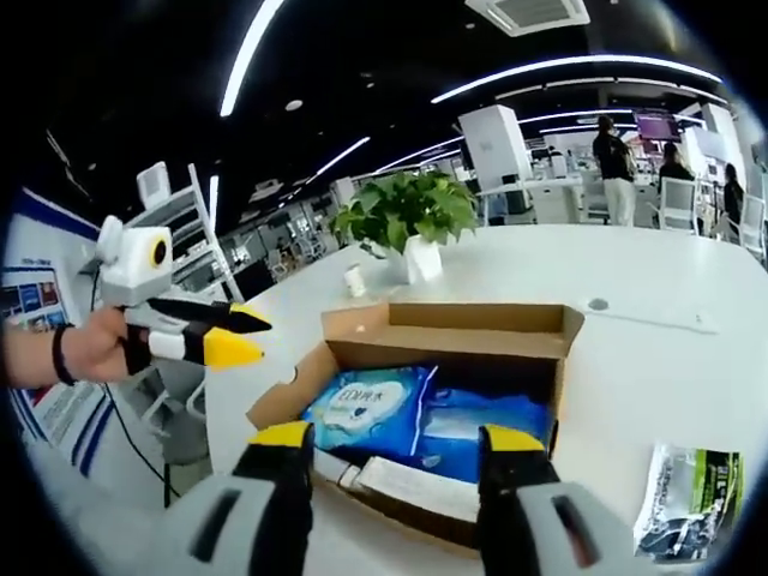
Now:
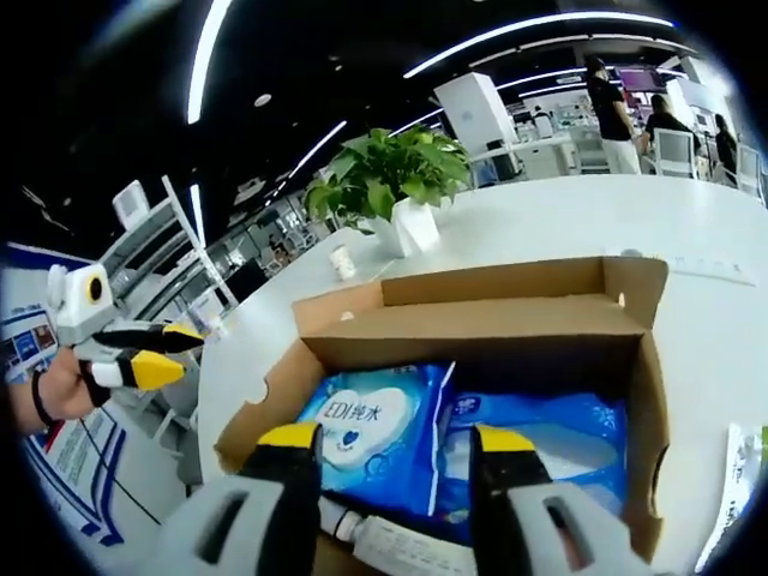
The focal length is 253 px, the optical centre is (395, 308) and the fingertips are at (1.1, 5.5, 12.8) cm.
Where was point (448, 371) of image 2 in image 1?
[432, 371]
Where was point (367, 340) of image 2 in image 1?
[377, 346]
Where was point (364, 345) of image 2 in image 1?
[374, 349]
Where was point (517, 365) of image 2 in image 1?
[479, 372]
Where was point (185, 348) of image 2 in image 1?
[246, 331]
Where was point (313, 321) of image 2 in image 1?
[335, 328]
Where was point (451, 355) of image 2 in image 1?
[436, 362]
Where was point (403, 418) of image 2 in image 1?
[399, 400]
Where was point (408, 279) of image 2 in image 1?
[411, 305]
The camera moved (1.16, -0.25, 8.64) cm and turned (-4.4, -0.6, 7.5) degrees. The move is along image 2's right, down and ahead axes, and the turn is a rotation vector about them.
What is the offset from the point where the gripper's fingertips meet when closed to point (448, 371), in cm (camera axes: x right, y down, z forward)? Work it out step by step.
Same point in image 1: (432, 371)
Lens distortion: small
Corrected for the turn = (432, 371) rotated by (4.4, 0.6, -7.5) degrees = (441, 345)
Parallax in y = 345 - 371 = -26 px
Pixels from centre = 345 - 308 = 37 px
Depth = (focal length * move down - pixels from centre * move ahead) / parallax = (253 * (-0.25) - 37 * 8.64) / (-26) = (-63.25 - 319.68) / (-26) = -382.93 / (-26) = 14.7 cm
Right of the camera: about 3.2 cm
Down from the camera: about 3.8 cm
From the fingertips = (right, down, depth) - fingertips = (3.2, 3.8, 14.7) - (1.1, 5.5, 12.8) = (2.1, -1.7, 1.9) cm
If I closed now, would that point be between the fingertips? no
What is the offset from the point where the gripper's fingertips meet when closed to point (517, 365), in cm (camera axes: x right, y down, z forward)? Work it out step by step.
Same point in image 1: (479, 372)
Lens distortion: too large to triangulate
Depth: about 13.8 cm
Right of the camera: about 7.4 cm
Down from the camera: about 3.4 cm
From the fingertips = (right, down, depth) - fingertips = (7.4, 3.4, 13.8) - (1.1, 5.5, 12.8) = (6.3, -2.1, 1.0) cm
If I closed now, would that point be between the fingertips? no
